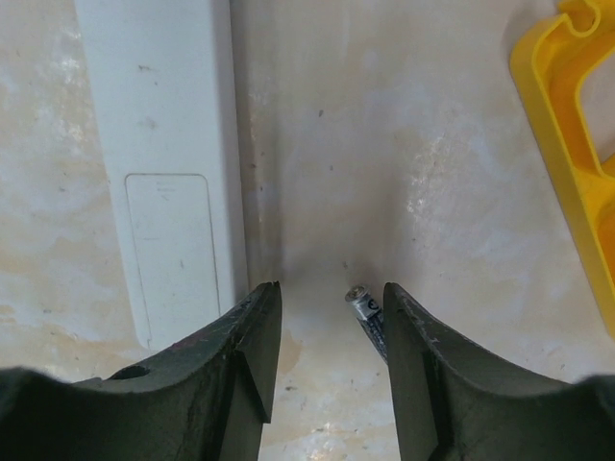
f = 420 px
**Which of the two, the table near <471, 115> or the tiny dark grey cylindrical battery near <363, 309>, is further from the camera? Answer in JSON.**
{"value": "tiny dark grey cylindrical battery"}

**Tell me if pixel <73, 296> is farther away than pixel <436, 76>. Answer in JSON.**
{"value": true}

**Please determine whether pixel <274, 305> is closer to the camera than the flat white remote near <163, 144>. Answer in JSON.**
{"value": false}

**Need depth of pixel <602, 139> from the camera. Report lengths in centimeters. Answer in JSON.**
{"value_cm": 12.9}

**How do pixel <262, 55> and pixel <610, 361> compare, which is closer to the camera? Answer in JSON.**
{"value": "pixel <262, 55>"}

